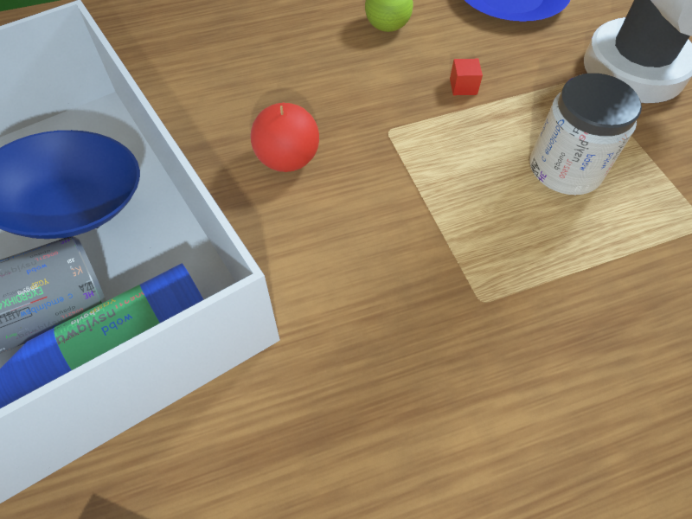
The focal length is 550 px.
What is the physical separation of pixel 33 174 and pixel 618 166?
61.6 cm

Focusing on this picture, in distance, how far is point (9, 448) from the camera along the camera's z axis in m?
0.385

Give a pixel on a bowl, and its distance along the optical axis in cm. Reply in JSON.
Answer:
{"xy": [64, 182], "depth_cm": 54.1}

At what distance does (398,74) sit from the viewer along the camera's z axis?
0.702 metres

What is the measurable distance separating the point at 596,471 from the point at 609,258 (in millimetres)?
214

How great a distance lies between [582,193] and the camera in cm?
59.2

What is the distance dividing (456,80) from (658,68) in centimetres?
24.0

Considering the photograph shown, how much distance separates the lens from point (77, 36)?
0.604 metres

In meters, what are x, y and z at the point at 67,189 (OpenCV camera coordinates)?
(-0.269, -0.067, 0.536)

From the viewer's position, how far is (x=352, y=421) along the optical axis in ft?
1.551

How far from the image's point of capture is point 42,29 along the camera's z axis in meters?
0.578

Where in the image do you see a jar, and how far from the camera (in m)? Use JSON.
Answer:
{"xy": [585, 132], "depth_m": 0.528}

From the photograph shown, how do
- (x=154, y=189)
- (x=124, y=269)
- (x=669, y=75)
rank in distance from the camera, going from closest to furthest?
1. (x=124, y=269)
2. (x=154, y=189)
3. (x=669, y=75)

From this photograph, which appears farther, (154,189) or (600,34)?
(600,34)

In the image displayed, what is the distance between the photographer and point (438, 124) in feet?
2.149

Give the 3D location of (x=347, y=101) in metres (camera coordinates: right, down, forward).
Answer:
(0.002, -0.193, 0.676)

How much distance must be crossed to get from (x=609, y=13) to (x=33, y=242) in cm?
78.6

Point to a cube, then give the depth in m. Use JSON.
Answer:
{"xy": [465, 76], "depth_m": 0.658}

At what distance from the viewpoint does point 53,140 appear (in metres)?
0.543
